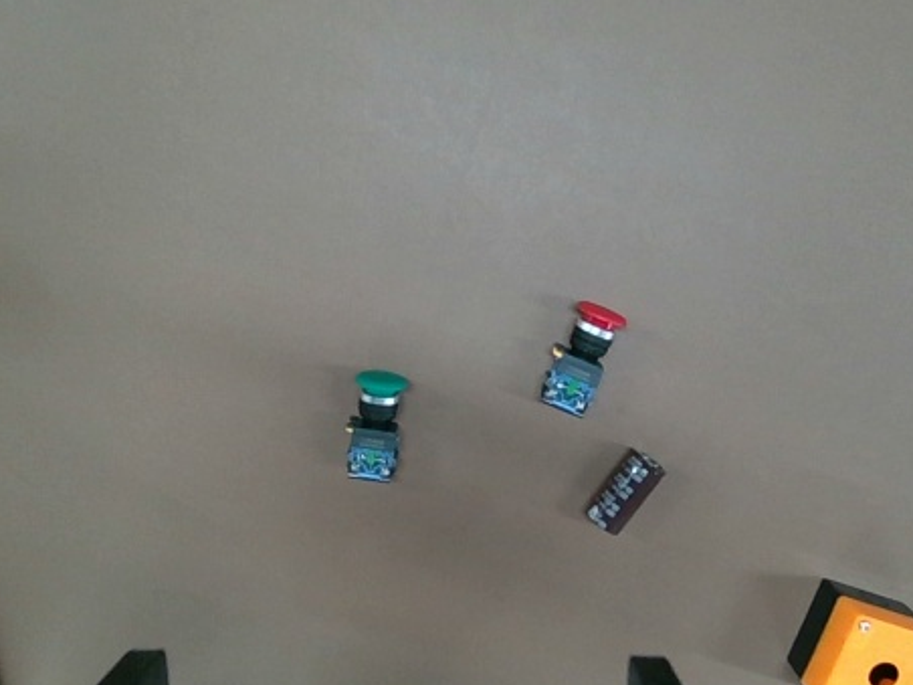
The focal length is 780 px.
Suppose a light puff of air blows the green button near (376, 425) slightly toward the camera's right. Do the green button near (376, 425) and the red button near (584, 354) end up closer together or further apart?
closer together

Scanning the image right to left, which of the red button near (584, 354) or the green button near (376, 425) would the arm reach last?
the green button

